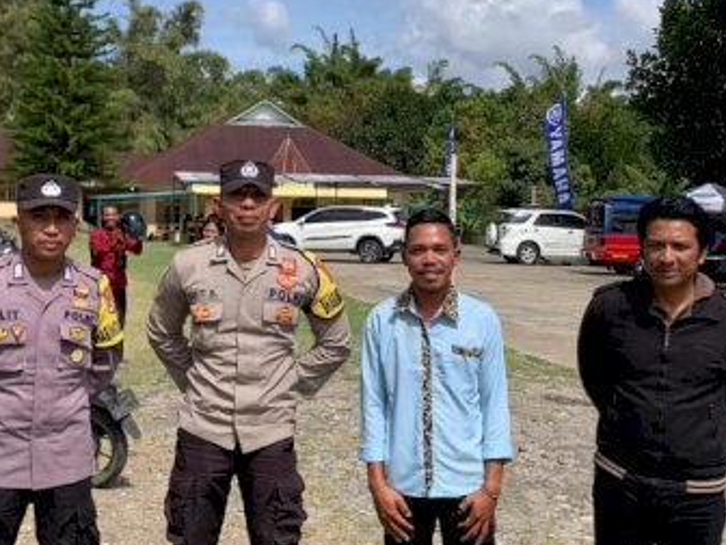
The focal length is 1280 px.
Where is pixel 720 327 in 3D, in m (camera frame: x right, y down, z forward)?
(1.01, 0.15, 3.64)

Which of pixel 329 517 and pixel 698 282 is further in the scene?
pixel 329 517

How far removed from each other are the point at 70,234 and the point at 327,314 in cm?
84

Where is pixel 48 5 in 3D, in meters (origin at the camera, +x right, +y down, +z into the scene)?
(-10.16, -8.62, 40.82)

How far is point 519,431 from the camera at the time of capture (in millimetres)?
9183

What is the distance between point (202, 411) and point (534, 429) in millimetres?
5642

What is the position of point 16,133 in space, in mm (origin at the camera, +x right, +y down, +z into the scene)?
(-11342, -4560, 41491)

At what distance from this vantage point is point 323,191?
4247cm

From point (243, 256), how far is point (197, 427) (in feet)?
1.77

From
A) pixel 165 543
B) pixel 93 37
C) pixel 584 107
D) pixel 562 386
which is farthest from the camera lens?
pixel 584 107

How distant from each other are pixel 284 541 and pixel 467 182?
43.8m

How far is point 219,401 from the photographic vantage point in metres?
3.87

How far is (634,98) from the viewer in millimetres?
35574

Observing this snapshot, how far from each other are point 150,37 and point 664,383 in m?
61.7

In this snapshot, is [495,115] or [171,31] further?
[171,31]

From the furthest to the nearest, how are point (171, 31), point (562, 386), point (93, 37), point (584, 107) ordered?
point (171, 31) > point (584, 107) > point (93, 37) > point (562, 386)

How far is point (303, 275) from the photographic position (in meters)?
4.01

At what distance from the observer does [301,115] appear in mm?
62234

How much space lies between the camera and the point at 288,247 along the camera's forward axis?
413 cm

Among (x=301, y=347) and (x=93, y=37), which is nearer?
(x=301, y=347)

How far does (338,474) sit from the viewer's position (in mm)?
7632

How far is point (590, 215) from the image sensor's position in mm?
30801
